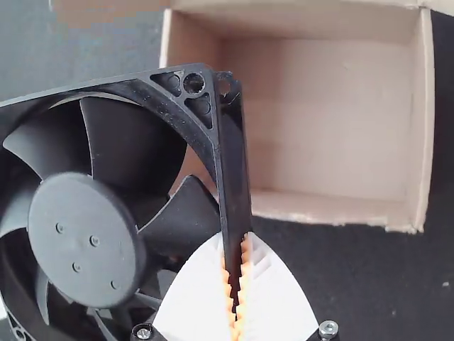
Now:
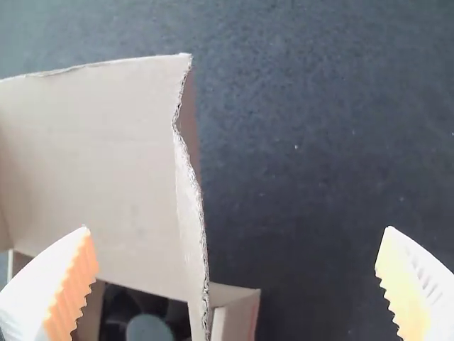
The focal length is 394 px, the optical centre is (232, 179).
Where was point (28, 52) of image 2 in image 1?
out of view
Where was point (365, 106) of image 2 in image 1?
out of view
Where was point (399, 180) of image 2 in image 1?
out of view
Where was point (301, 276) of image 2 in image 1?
[446, 38]
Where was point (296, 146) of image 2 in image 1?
out of view
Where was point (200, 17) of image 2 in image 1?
out of view
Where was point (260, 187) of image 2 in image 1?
out of view
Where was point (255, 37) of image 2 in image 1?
out of view
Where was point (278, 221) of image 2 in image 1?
out of view
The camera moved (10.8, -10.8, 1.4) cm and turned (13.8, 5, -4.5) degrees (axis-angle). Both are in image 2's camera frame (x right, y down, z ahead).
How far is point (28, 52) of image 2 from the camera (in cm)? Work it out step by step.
In image 1: out of view, so can't triangulate
Estimated depth ≈ 41.8 cm
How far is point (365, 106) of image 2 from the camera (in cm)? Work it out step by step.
In image 1: out of view, so can't triangulate
Estimated depth ≈ 28.1 cm
